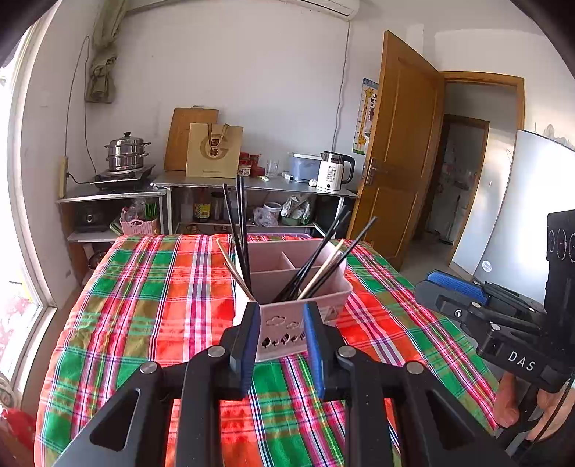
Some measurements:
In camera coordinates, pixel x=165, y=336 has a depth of twenty-eight centimetres.
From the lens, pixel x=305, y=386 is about twenty-five centimetres away.
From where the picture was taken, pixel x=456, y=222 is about three hundred twenty centimetres away.
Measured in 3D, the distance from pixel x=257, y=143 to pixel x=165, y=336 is one hundred forty-six centimetres.
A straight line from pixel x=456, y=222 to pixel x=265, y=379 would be four hundred twenty-five centimetres long.
